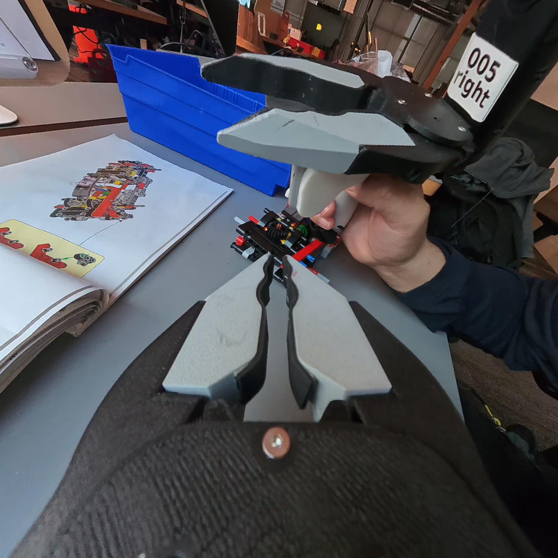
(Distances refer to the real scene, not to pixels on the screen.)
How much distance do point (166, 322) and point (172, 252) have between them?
0.083m

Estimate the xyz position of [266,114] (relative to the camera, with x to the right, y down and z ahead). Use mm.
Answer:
(-5, -71, 101)

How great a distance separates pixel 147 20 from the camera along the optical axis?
1.579m

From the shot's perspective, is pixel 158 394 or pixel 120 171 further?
pixel 120 171

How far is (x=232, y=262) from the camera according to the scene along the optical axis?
10.00 inches

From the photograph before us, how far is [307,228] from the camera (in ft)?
0.811

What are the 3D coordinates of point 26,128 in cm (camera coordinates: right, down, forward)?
(-33.2, -19.8, 30.8)

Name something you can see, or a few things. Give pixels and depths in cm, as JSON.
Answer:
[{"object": "blue plastic bin", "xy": [181, 99], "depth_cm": 32.6}, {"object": "black-and-red toy-brick chassis", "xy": [272, 232], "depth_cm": 22.2}]

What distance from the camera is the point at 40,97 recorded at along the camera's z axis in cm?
37.5

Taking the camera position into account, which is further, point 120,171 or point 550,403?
point 550,403

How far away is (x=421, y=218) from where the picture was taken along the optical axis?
0.163 m

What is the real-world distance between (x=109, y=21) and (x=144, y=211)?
2013 millimetres

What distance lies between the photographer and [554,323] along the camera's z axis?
225mm

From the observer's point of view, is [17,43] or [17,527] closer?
[17,527]

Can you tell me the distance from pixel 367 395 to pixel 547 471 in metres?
0.212

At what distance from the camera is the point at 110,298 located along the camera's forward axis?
182mm

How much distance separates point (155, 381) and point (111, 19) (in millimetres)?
2262

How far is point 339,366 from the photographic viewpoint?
0.230 ft
